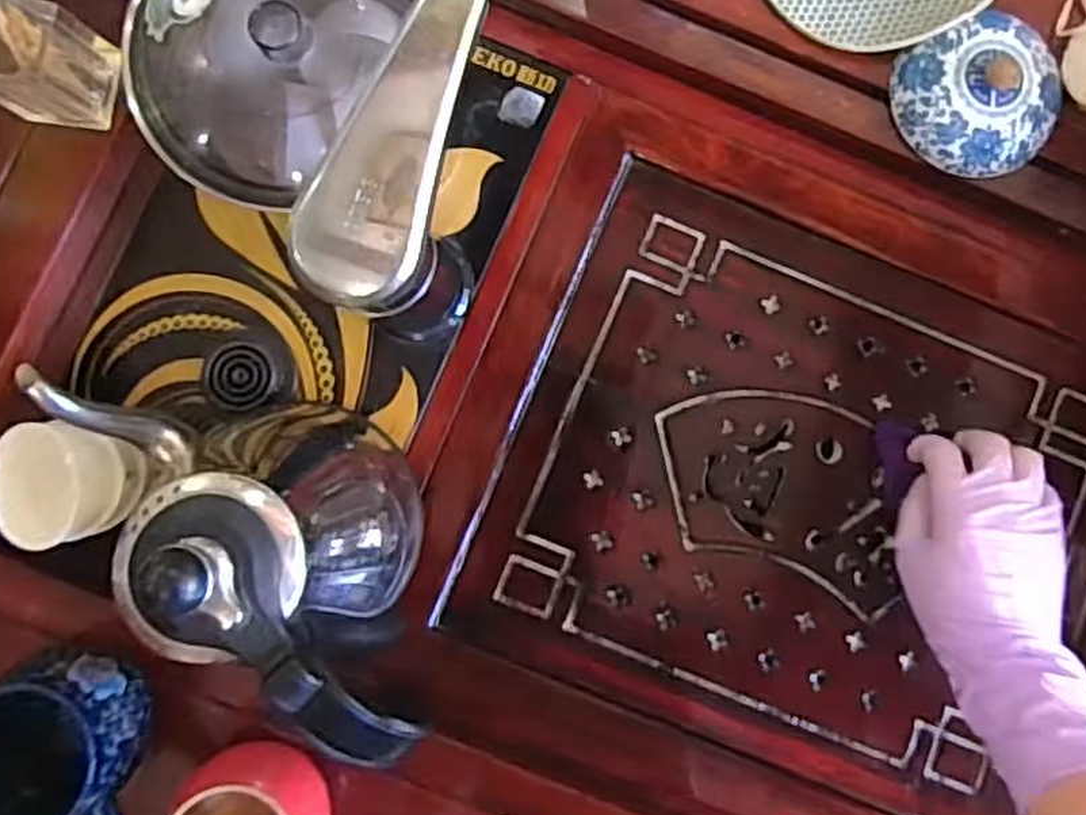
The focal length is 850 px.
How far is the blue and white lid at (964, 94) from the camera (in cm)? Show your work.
Endpoints: (888, 94), (1063, 94)
True size ~ 10.2 cm
Size in the image = 1063 - 888 = 175 px
Distance from the camera = focal length * true size / size in the image = 850 * 10.2 / 175 = 49.5 cm
